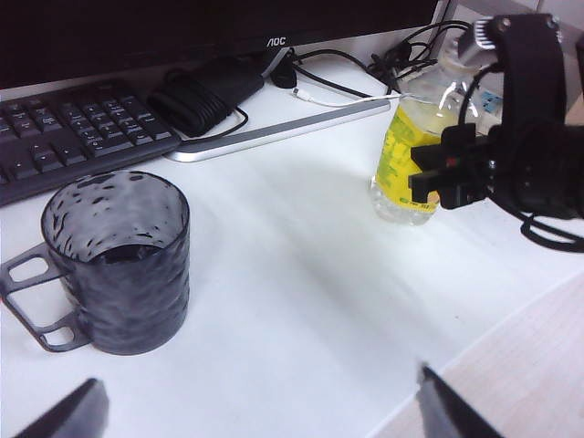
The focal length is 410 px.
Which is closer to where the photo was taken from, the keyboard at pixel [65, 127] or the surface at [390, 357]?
surface at [390, 357]
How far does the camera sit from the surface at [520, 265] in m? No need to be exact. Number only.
0.40
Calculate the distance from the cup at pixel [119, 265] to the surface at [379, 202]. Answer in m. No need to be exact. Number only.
0.27
